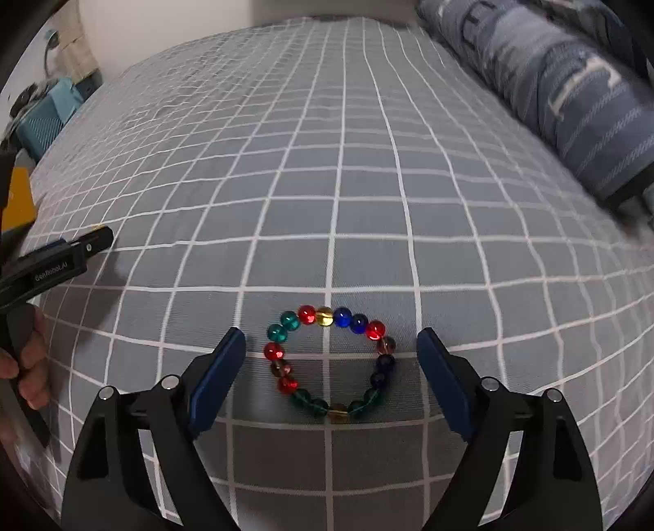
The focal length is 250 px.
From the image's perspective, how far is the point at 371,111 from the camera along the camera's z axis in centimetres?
26.6

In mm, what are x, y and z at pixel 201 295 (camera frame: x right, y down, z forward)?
(-80, 18, 136)

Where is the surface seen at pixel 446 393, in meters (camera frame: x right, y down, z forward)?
(0.039, 0.045, 0.074)

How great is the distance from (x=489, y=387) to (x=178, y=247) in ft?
0.636

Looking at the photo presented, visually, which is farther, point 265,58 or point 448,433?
point 265,58

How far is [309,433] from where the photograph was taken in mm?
100

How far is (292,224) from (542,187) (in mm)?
258

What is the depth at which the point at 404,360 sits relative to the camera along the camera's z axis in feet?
0.387

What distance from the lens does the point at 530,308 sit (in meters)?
0.123

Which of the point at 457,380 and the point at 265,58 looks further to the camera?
the point at 265,58

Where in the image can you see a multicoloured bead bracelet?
(331,364)

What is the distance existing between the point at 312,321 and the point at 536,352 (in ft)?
0.453

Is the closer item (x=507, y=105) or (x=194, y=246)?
(x=194, y=246)

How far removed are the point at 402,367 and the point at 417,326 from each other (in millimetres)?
24

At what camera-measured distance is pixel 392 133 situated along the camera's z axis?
233 millimetres

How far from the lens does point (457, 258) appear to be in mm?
146

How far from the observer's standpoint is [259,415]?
0.342ft

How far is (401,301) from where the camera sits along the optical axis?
0.439ft
